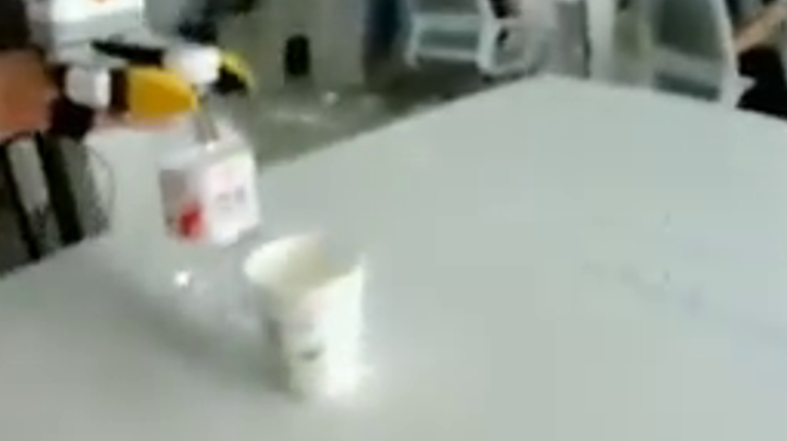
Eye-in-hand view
Operator: Estimate the camera's range to the white paper cup.
Robot: 39.3 centimeters
Operator: How long is the white paper cup please?
Robot: 9.7 centimeters
Operator: need width of the white paper cup
Robot: 5.8 centimeters
